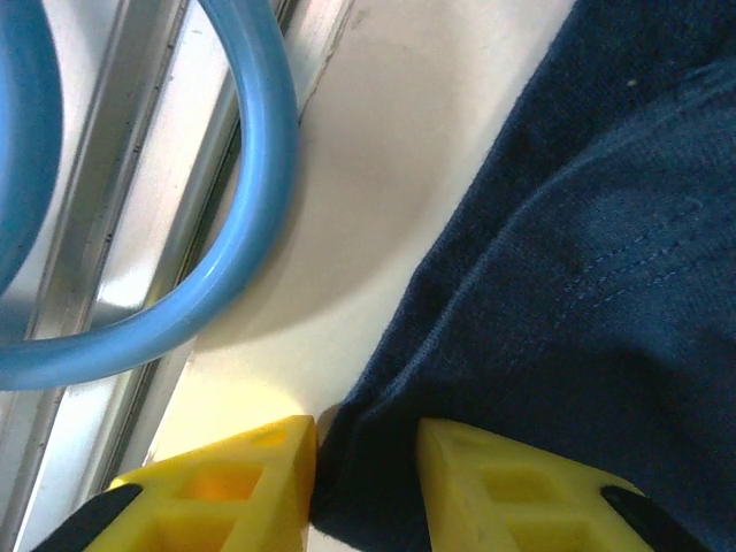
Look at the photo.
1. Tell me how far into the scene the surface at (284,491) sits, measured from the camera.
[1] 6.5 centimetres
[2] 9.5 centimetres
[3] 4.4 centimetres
1
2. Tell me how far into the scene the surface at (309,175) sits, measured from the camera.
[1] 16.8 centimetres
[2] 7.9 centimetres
2
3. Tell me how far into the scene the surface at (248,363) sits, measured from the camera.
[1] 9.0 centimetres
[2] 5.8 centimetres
1
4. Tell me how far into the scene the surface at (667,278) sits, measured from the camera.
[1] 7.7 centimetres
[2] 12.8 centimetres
1
